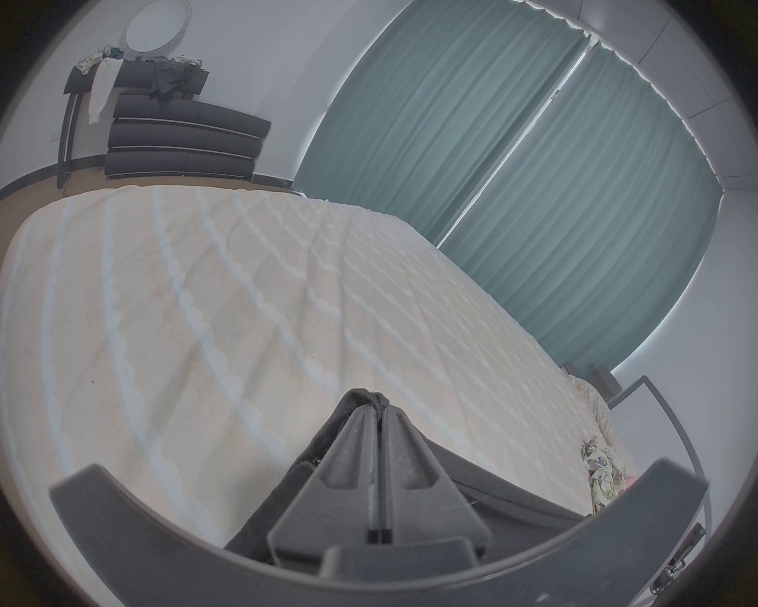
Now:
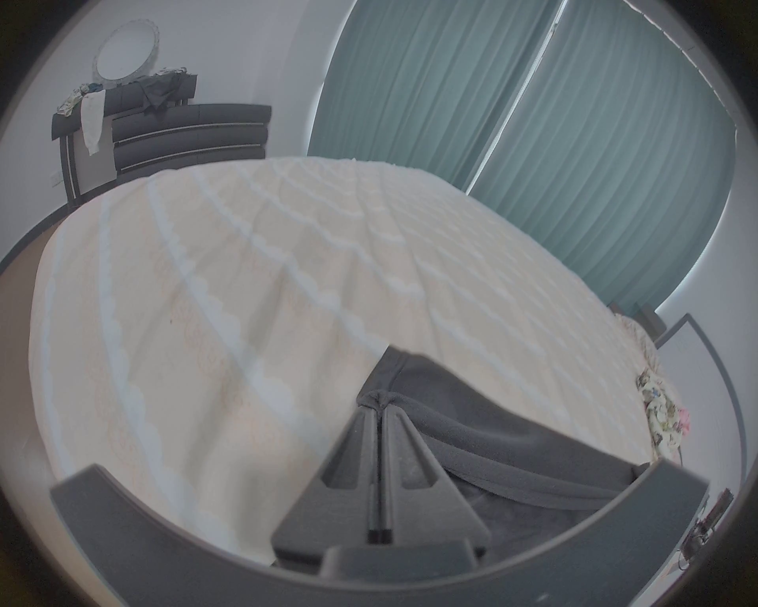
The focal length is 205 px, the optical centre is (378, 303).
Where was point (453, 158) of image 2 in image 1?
[431, 209]
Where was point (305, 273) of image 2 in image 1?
[220, 349]
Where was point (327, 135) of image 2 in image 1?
[317, 164]
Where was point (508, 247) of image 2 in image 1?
[463, 312]
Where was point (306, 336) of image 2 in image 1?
[205, 423]
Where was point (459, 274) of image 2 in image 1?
[394, 353]
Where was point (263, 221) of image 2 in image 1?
[199, 273]
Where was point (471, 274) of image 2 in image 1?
[409, 352]
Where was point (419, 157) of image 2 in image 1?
[399, 203]
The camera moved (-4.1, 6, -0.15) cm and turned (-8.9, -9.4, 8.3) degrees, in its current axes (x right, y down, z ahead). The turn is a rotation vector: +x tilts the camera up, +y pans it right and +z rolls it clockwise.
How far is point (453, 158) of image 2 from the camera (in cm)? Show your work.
Match in image 1: (431, 209)
Lens distortion: too large to triangulate
Estimated depth ~ 119.1 cm
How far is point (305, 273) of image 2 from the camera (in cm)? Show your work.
Match in image 1: (220, 349)
Lens distortion: too large to triangulate
Estimated depth ~ 17.8 cm
